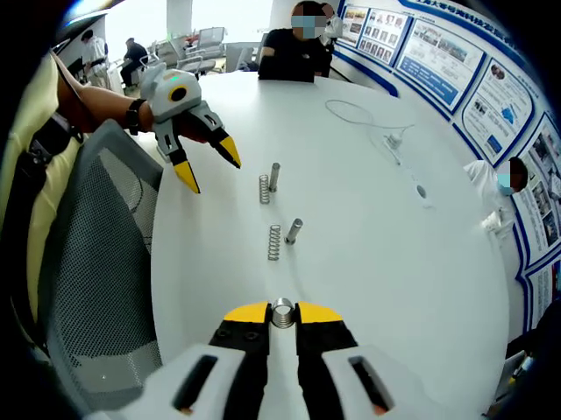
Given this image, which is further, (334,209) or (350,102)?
(350,102)

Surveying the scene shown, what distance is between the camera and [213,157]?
1.090 feet

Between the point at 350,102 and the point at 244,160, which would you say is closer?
the point at 244,160

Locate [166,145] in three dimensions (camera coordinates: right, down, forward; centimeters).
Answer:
(-15.9, -9.6, 20.2)

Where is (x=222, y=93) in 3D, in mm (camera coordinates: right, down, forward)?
(-200, -400, 479)

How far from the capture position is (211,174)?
1.023ft

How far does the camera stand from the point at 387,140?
44.8 cm

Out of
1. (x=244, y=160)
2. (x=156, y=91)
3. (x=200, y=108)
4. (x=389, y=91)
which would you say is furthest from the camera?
(x=389, y=91)

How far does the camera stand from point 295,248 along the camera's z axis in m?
0.269

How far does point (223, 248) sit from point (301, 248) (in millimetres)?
115

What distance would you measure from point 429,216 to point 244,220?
423mm

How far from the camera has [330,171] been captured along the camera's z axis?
35.6 cm

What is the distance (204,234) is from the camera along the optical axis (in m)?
0.257

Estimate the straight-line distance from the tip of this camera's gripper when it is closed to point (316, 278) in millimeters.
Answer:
135

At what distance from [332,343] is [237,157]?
0.241m

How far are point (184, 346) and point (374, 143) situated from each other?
603 mm

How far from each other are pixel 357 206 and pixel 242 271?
0.230 meters

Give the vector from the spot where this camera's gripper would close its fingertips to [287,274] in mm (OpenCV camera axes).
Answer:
(0, 19, 123)

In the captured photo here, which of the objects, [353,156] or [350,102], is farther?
[350,102]

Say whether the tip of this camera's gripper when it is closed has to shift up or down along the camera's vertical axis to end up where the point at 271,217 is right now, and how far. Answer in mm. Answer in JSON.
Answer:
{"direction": "up", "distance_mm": 60}

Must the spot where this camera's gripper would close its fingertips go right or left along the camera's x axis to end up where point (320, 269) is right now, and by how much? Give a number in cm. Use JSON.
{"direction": "right", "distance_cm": 4.9}

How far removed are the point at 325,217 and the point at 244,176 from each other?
159 mm

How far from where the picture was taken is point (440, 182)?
436mm

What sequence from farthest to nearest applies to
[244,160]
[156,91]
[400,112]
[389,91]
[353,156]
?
[389,91], [400,112], [353,156], [244,160], [156,91]

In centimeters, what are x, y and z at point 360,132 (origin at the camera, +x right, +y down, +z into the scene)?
(22.0, -24.0, 45.8)

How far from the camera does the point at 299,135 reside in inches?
15.81

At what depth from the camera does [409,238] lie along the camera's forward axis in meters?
0.308
